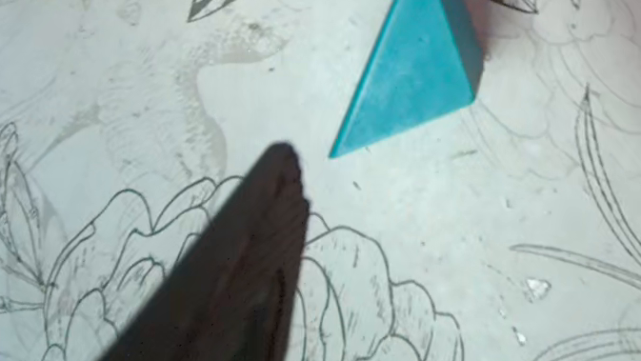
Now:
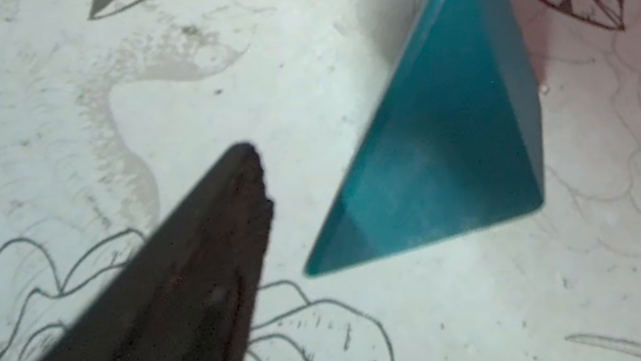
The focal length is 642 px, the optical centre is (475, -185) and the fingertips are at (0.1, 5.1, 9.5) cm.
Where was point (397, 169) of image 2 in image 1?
[384, 82]
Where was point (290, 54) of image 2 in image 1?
[320, 40]
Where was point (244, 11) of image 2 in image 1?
[290, 11]
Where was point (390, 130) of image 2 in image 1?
[377, 68]
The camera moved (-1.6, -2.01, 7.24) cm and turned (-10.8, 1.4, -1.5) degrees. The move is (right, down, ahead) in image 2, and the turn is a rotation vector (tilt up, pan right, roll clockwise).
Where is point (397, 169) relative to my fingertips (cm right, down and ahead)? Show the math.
In image 1: (384, 82)
Lens distortion: small
Corrected for the turn = (384, 82) rotated by (10.8, -1.4, 1.5) degrees = (368, -53)
Shift in y = -53 - 169 = -222 px
Pixels from centre = -53 - (-185) = 132 px
Depth = (focal length * move down - pixels from centre * move ahead) / shift = (642 * (-2.01) - 132 * 7.24) / (-222) = (-1290.42 - 955.68) / (-222) = -2246.1 / (-222) = 10.1 cm
Right of the camera ~ -1.2 cm
Down from the camera ~ 5.2 cm
From the fingertips = (right, down, depth) - fingertips = (-1.2, 5.2, 10.1) - (0.1, 5.1, 9.5) = (-1.3, 0.1, 0.6) cm
Would the fingertips close on that exact spot? yes
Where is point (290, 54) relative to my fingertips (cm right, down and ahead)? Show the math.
In image 1: (320, 40)
Lens distortion: small
Corrected for the turn = (320, 40) rotated by (10.8, -1.4, 1.5) degrees = (307, -92)
Shift in y = -92 - 54 = -146 px
Pixels from centre = -92 - (-185) = 93 px
Depth = (focal length * move down - pixels from centre * move ahead) / shift = (642 * (-2.01) - 93 * 7.24) / (-146) = (-1290.42 - 673.32) / (-146) = -1963.74 / (-146) = 13.5 cm
Right of the camera ~ -3.9 cm
Down from the camera ~ 4.7 cm
From the fingertips = (right, down, depth) - fingertips = (-3.9, 4.7, 13.5) - (0.1, 5.1, 9.5) = (-4.0, -0.4, 4.0) cm
Would the fingertips close on that exact spot? no
